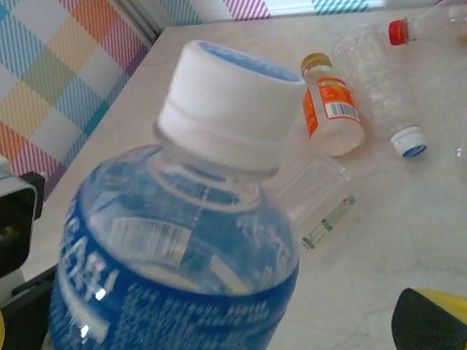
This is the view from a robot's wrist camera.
Q1. Viewed from the camera, which direction does the blue-labelled bottle at (166, 305) move if it trades places with the white cap at (410, 142): right or left?
A1. right

Q2. To measure how far the white cap at (410, 142) is from the gripper, holding the tape's zero end at the gripper, which way would the tape run as seen from the camera, left or right?
A2. right

Q3. If the camera focused exactly on the blue-labelled bottle at (166, 305), would the white cap at (410, 142) be blurred because it lies behind the focus or in front of the focus?
A3. behind the focus

